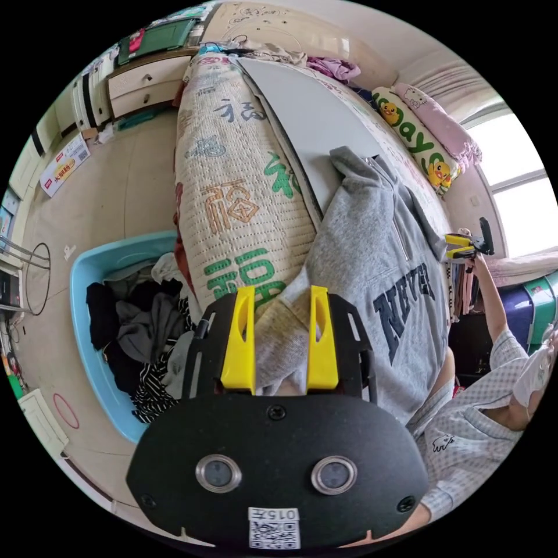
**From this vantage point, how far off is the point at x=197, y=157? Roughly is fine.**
196 mm

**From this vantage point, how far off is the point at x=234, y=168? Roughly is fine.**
206 mm

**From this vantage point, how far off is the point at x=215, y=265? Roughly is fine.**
186 mm

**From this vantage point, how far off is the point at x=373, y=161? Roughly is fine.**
280 mm

